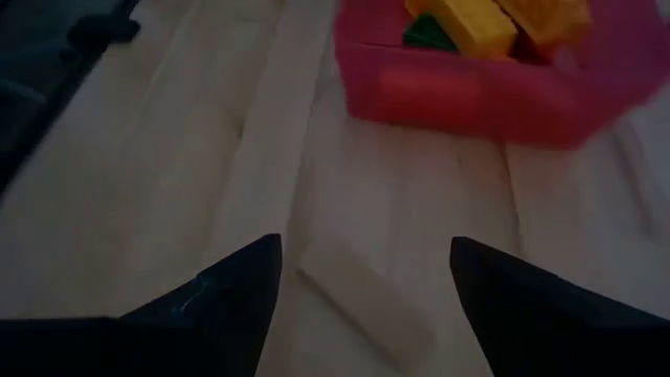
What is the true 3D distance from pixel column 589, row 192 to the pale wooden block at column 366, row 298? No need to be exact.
About 16 centimeters.

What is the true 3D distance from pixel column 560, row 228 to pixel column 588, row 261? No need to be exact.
About 2 centimeters.

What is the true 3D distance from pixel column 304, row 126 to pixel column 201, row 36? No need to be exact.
About 15 centimeters.

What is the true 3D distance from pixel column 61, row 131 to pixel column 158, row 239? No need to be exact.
About 13 centimeters.

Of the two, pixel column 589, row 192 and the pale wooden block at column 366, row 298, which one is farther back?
Pixel column 589, row 192 sits farther back.

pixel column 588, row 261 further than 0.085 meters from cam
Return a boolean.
True

